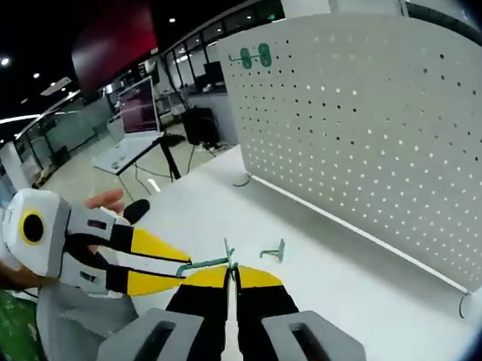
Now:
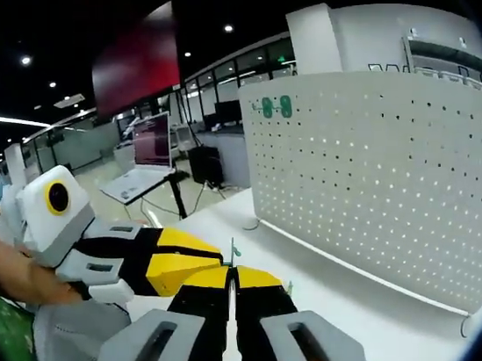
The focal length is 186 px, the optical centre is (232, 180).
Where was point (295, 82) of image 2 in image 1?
[273, 28]
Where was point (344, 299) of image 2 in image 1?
[339, 259]
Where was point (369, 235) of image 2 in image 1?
[364, 190]
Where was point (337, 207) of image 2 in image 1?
[328, 159]
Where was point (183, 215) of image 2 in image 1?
[177, 176]
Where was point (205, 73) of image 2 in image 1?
[192, 36]
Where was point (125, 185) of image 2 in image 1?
[116, 156]
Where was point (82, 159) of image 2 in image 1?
[77, 139]
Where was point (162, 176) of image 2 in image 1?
[151, 141]
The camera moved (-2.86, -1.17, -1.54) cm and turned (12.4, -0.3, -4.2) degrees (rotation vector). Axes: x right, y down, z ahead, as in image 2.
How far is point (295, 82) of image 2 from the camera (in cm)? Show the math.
Match in image 1: (273, 28)
Lens distortion: too large to triangulate
Depth ≈ 28.3 cm
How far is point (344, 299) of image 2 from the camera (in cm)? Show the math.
Match in image 1: (339, 259)
Lens distortion: too large to triangulate
Depth ≈ 24.4 cm
